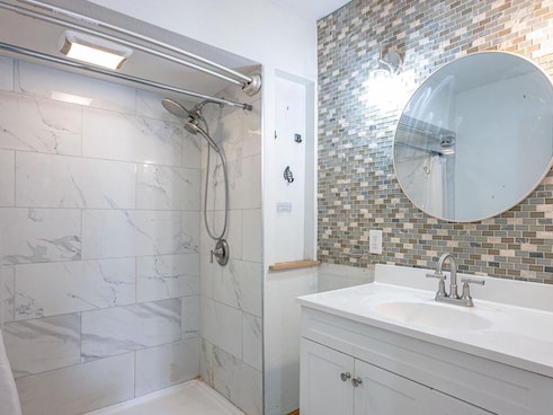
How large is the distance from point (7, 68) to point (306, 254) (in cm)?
188

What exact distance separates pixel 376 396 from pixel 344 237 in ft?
3.08

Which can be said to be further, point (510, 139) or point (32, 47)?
point (32, 47)

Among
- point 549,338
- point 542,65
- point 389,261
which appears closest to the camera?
point 549,338

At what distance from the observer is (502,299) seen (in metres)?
1.24

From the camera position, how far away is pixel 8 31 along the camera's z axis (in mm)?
1647

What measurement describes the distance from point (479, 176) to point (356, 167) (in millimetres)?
655

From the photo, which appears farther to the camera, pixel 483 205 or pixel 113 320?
pixel 113 320

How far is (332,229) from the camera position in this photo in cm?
200

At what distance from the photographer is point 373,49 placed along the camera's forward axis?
5.86 ft

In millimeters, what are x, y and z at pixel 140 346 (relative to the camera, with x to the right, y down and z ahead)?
(-870, 901, 2280)

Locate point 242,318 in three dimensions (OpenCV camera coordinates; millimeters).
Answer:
(-192, 656, 2029)

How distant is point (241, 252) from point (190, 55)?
42.0 inches

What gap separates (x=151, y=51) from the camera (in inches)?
57.4

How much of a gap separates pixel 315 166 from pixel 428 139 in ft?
2.40

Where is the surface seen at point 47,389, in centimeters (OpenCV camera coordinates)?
(-125, 101, 199)

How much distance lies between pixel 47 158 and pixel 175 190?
714mm

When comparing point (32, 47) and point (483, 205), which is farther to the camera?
point (32, 47)

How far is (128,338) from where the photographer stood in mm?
2239

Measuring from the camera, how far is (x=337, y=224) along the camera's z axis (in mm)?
1967

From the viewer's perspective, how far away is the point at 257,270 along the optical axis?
191 centimetres

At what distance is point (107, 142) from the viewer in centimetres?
220

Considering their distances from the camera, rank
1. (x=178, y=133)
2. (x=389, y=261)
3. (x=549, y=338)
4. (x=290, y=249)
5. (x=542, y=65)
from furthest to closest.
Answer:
(x=178, y=133) → (x=290, y=249) → (x=389, y=261) → (x=542, y=65) → (x=549, y=338)
